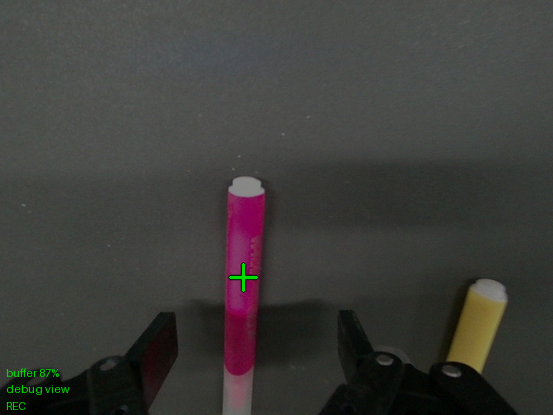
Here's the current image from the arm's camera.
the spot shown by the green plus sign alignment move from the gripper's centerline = 0.006 m to the left, 0.033 m up
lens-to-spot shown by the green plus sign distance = 0.155 m
